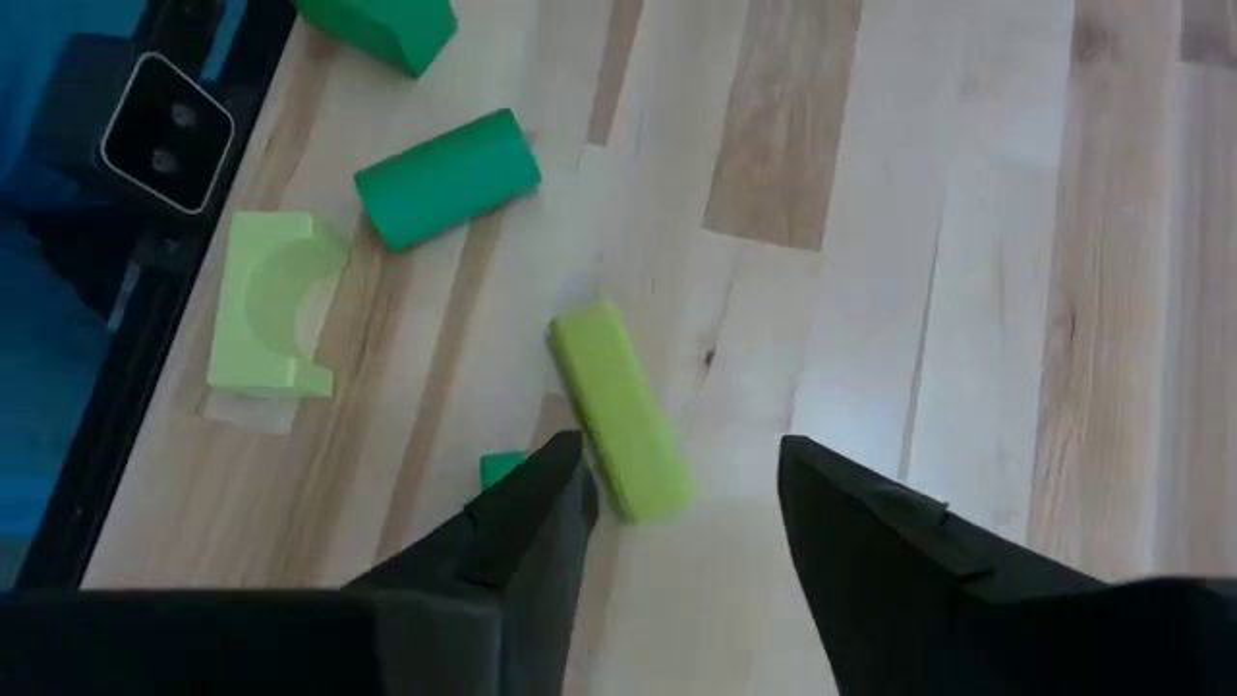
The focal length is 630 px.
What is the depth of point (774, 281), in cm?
23.7
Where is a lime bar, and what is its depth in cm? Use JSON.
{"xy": [619, 410], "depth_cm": 21.3}
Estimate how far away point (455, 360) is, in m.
0.231
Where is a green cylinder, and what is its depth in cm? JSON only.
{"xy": [447, 178], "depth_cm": 21.9}
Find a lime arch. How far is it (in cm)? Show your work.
Pixel: (277, 304)
Endpoints: (269, 394), (290, 214)
Apparent size = sqrt((290 - 269)^2 + (394 - 214)^2) = 181 px
Real size: about 6.1 cm
Distance = focal length * real size / apparent size = 630 * 6.1 / 181 = 21.2 cm
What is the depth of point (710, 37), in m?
0.258
